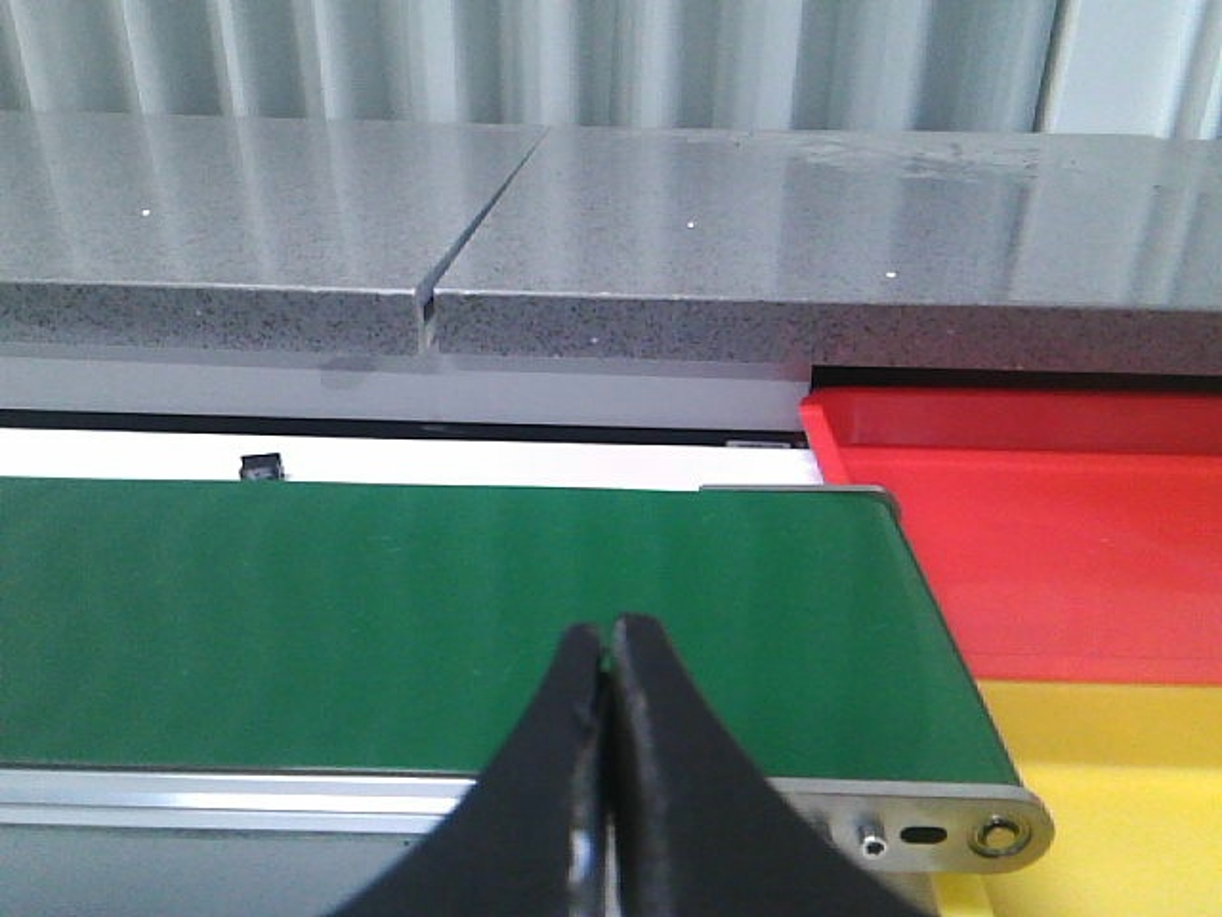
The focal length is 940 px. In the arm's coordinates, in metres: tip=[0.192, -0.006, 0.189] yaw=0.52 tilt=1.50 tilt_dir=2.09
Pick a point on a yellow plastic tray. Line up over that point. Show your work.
Yellow plastic tray: pixel (1121, 759)
Spot straight below the gripper: below the image
Error right in the image ≈ 0.172 m
Error up in the image ≈ 0.165 m
Image right, in the arm's axes = (cos(yaw), sin(yaw)) = (cos(0.52), sin(0.52)) = (0.868, 0.497)
Image up, in the arm's axes = (-sin(yaw), cos(yaw)) = (-0.497, 0.868)
Move = error right × image right + error up × image up = 0.172 × (0.868, 0.497) + 0.165 × (-0.497, 0.868) = (0.067, 0.229) m
New position = tip + move = (0.192, -0.006) + (0.067, 0.229) = (0.259, 0.223) m
Distance to move = √(0.067² + 0.229²) = 0.239 m
Lined up before the move (within 0.02 m)? 0.239 ≥ 0.02, so no
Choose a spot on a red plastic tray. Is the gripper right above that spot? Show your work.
Red plastic tray: pixel (1062, 511)
Spot straight below the gripper: below the image
Error right in the image ≈ 0.228 m
Error up in the image ≈ 0.344 m
Image right, in the arm's axes = (cos(yaw), sin(yaw)) = (cos(0.52), sin(0.52)) = (0.868, 0.497)
Image up, in the arm's axes = (-sin(yaw), cos(yaw)) = (-0.497, 0.868)
Move = error right × image right + error up × image up = 0.228 × (0.868, 0.497) + 0.344 × (-0.497, 0.868) = (0.027, 0.412) m
New position = tip + move = (0.192, -0.006) + (0.027, 0.412) = (0.219, 0.406) m
Distance to move = √(0.027² + 0.412²) = 0.413 m
Lined up (within 0.02 m)? 0.413 ≥ 0.02, so no
